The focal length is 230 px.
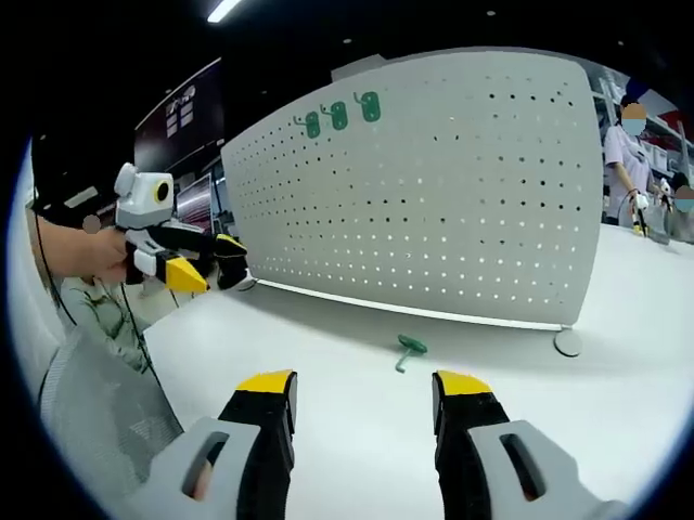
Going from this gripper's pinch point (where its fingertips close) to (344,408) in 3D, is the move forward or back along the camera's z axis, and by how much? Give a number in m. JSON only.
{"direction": "forward", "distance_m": 0.087}

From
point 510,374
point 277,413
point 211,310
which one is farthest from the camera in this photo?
point 211,310

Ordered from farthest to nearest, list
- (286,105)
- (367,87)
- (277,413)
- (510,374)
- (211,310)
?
(211,310) > (286,105) > (367,87) > (510,374) > (277,413)

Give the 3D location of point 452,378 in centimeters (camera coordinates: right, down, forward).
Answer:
(4.3, 5.2, 9.1)

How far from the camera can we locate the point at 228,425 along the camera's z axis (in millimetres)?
49

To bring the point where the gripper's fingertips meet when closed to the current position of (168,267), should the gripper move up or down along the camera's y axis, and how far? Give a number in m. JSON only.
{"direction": "up", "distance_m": 0.055}

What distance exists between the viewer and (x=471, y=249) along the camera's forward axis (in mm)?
270

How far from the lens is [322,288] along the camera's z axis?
1.457ft

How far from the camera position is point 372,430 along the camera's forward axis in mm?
185

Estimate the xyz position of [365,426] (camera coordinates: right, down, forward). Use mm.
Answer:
(6, 161, 191)

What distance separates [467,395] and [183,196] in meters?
1.131

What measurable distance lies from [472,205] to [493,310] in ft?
0.500

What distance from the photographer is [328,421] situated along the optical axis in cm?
20.0

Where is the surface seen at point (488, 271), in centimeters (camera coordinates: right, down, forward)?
(16.9, 0.6, 26.8)

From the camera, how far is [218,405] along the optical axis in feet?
0.711

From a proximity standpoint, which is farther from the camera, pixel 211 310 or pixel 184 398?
pixel 211 310

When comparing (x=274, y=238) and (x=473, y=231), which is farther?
(x=274, y=238)

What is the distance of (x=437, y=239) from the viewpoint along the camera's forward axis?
289 mm

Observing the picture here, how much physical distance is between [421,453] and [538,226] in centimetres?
27.5

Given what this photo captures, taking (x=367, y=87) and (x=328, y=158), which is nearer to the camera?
(x=367, y=87)

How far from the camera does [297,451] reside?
0.166 metres

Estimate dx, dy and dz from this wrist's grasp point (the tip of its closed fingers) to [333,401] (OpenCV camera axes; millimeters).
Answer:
(-41, 97, 98)

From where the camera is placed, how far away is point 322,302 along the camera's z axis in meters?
0.437

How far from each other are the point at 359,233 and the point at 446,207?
0.138m

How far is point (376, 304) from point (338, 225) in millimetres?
149

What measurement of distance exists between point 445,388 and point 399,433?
0.471ft

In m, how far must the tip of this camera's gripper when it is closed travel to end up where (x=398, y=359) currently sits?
0.165
